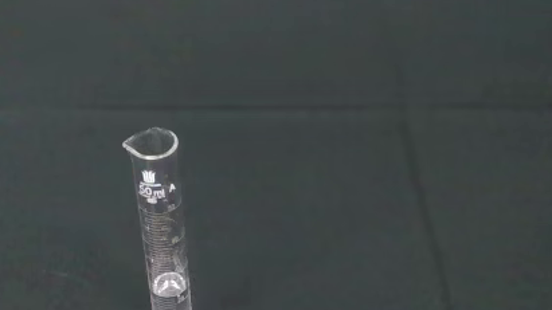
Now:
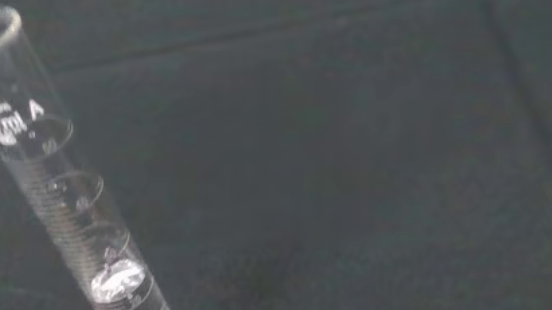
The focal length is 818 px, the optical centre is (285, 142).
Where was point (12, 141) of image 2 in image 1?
[154, 202]
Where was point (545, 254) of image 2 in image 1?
[417, 306]
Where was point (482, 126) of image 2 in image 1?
[389, 213]
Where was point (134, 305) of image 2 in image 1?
[179, 301]
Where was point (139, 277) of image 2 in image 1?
[184, 284]
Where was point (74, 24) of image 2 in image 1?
[92, 68]
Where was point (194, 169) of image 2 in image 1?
[189, 207]
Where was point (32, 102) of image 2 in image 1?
[172, 184]
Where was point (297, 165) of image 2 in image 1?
[263, 217]
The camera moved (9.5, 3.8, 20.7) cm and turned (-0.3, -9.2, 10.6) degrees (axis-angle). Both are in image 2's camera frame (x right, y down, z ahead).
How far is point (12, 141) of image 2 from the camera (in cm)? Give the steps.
In image 1: (154, 202)
Lens distortion: small
With the camera's turn undone = (154, 202) rotated by (0.3, 9.2, -10.6) degrees = (298, 208)
Shift in x = 298 - 12 = 286 px
Pixels from centre = 298 - 285 = 13 px
Depth = (focal length · move right - pixels from centre · move ahead) / shift = (818 · 9.5 - 13 · 20.7) / 286 = (7771 - 269.1) / 286 = 7501.9 / 286 = 26.2 cm
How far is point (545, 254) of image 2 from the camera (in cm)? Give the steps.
In image 1: (417, 306)
Lens distortion: small
With the camera's turn undone = (417, 306) rotated by (0.3, 9.2, -10.6) degrees = (585, 268)
Shift in x = 585 - 545 = 40 px
Pixels from centre = 585 - 285 = 300 px
Depth = (focal length · move right - pixels from centre · move ahead) / shift = (818 · 9.5 - 300 · 20.7) / 40 = (7771 - 6210) / 40 = 1561 / 40 = 39.0 cm
